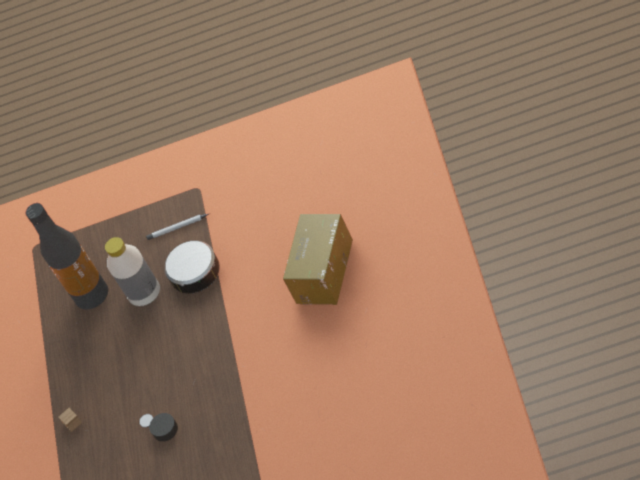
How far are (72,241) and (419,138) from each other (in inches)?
23.10

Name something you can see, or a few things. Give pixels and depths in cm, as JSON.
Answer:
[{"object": "bottle", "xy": [68, 260], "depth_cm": 295.3}, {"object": "pen", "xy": [176, 226], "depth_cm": 309.2}]

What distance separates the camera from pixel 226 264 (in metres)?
3.023

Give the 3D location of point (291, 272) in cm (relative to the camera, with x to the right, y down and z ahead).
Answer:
(-4.4, 5.0, 288.2)

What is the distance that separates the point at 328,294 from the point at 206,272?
0.217m

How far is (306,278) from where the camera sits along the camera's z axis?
2866 mm

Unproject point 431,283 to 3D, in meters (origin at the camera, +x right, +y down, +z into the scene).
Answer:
(0.171, 0.067, 2.881)

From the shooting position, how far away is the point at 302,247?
2905 millimetres

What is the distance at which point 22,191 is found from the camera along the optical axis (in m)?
4.325

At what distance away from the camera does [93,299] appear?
119.48 inches

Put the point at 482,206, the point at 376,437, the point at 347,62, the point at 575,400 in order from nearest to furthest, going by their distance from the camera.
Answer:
the point at 376,437 < the point at 575,400 < the point at 482,206 < the point at 347,62

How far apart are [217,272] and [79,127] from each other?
4.850 ft

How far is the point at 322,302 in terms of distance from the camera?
2912mm

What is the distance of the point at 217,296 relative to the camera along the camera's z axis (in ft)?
9.805

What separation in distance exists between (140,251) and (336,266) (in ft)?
1.222

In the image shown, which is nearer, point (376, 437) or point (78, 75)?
point (376, 437)

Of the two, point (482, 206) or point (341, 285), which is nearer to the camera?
point (341, 285)

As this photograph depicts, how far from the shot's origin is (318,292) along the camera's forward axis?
113.79 inches
